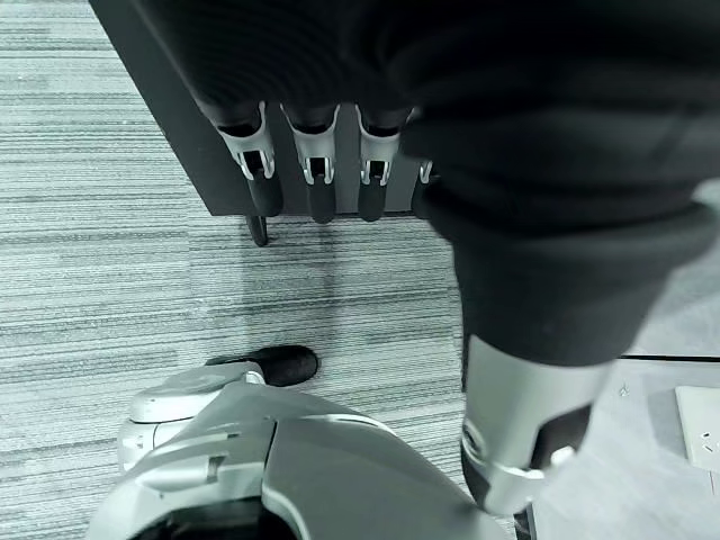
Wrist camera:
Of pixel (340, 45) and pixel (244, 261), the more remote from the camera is pixel (244, 261).
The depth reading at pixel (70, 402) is 54.1 cm.
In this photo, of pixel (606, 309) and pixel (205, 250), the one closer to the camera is pixel (606, 309).
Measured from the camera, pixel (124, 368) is 56.3 cm away.
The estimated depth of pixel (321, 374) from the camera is 62.8 cm.
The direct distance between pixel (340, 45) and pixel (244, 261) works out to 60.9 cm.
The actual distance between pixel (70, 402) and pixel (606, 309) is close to 71.6 cm.
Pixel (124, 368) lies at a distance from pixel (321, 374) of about 31.3 cm.
